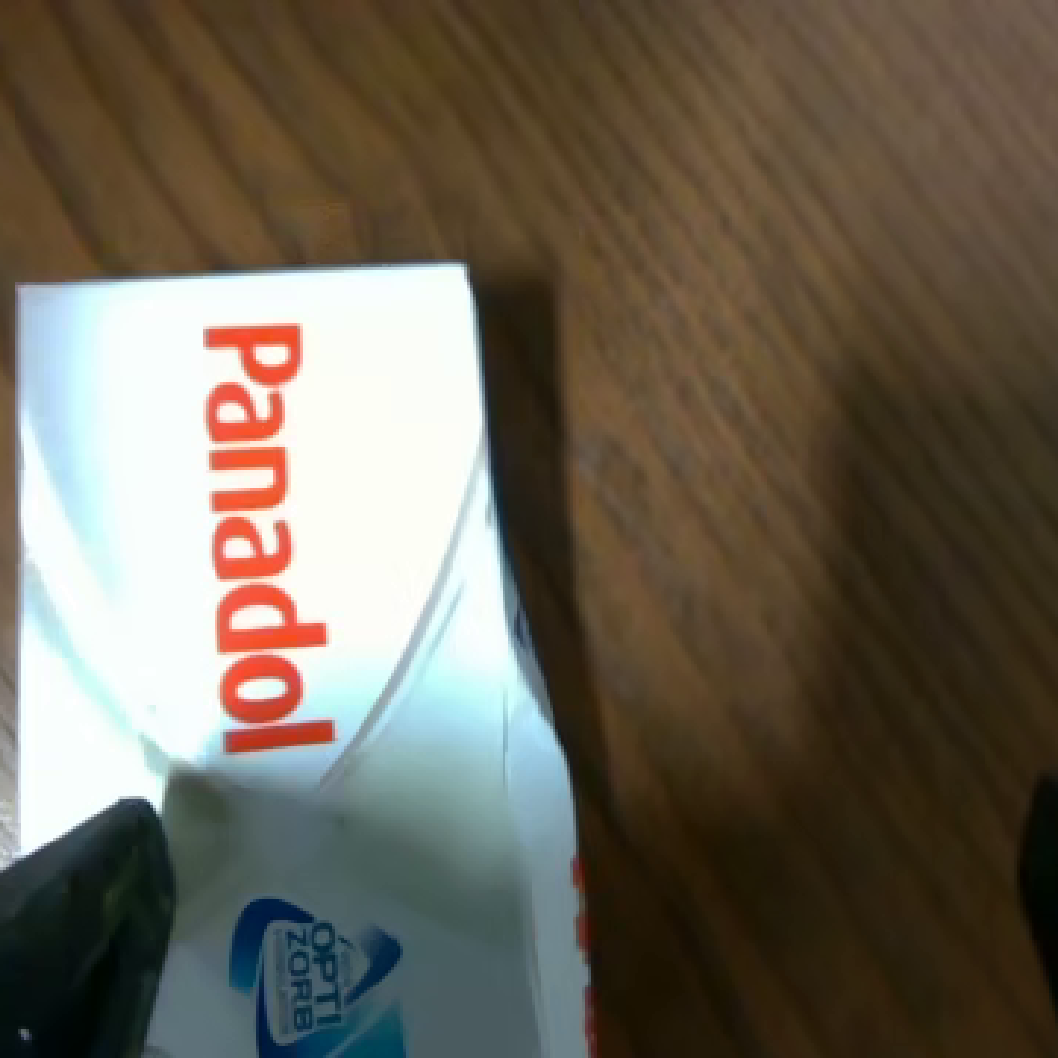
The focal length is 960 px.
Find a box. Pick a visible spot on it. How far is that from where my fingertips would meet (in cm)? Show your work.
Where the fingertips would meet: pixel (568, 875), depth: about 9.5 cm
Box: pixel (280, 677), depth: about 10.1 cm
Forward = object depth - fingertip depth = 10.1 - 9.5 = 0.6 cm
Right of the fingertips: about -3.0 cm
Down from the fingertips: about -1.9 cm
Straight-line distance = sqrt(forward^2 + right^2 + down^2) = sqrt(0.6^2 + (-3.0)^2 + (-1.9)^2) = 3.6 cm
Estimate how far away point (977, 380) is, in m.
0.15
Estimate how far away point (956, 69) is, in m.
0.16
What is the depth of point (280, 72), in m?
0.14
